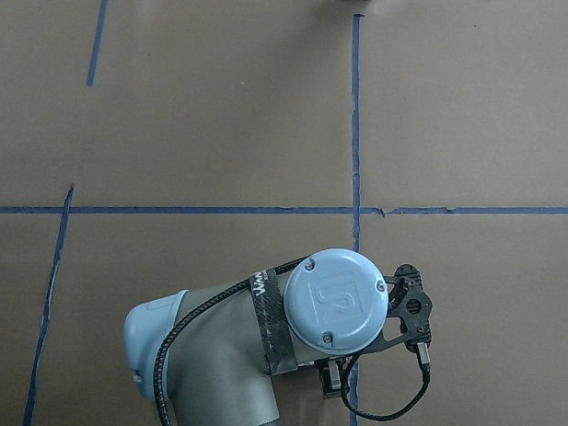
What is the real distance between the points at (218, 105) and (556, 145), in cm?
50.1
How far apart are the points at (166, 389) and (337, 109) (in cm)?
59.6
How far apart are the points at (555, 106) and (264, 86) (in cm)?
43.9
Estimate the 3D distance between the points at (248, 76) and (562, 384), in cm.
63.6
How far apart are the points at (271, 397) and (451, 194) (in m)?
0.506
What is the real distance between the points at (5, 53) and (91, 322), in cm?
47.5
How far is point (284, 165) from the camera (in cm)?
92.3
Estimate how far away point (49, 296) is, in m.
0.849
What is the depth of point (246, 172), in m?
0.921
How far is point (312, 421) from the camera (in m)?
0.793
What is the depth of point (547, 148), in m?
0.935
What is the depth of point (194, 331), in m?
0.466
